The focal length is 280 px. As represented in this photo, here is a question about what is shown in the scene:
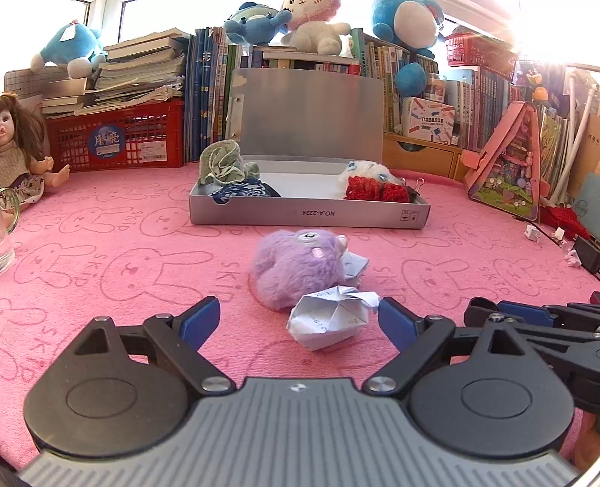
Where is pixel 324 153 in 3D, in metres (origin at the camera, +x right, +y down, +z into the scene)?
(0.049, -0.166, 0.548)

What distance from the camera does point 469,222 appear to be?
1.322ft

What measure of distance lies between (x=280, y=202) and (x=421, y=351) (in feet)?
0.836

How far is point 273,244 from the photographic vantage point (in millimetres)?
222

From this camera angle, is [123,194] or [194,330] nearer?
[194,330]

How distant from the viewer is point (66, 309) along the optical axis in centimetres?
16.3

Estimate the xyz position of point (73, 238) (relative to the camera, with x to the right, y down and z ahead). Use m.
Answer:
(-0.270, 0.004, 0.255)

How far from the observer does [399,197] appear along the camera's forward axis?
0.355 m

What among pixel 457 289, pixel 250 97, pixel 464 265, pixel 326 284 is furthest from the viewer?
pixel 250 97

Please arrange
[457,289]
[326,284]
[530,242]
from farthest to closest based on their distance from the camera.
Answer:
[530,242] → [457,289] → [326,284]

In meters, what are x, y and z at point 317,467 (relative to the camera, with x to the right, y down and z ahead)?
(0.003, 0.040, 0.036)

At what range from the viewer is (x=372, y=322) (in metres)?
0.199

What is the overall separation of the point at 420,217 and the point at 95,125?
667 mm

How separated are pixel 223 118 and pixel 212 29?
7.90 inches

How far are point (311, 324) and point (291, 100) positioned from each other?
0.488 meters

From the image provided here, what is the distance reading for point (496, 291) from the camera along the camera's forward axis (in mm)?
242

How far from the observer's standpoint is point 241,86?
19.80 inches

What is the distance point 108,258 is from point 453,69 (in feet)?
2.877

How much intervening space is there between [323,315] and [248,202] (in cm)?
18.2

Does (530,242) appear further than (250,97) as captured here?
No

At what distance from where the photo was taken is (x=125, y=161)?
517mm

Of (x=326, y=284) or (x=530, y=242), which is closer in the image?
(x=326, y=284)

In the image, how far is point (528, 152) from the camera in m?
0.426
